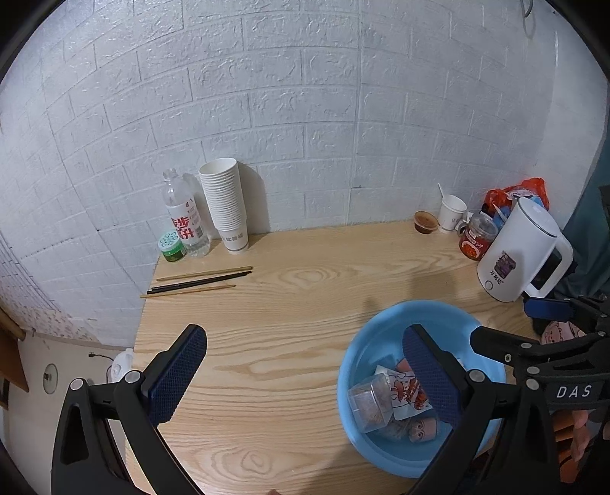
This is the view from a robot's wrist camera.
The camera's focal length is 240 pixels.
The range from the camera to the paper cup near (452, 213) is 47.5 centimetres.
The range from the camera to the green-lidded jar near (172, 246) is 44.5 centimetres.
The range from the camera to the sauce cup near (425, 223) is 51.2 centimetres.
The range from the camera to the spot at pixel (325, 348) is 34.2 centimetres.
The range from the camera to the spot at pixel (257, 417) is 26.8 centimetres.
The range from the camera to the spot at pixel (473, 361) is 25.3 centimetres.
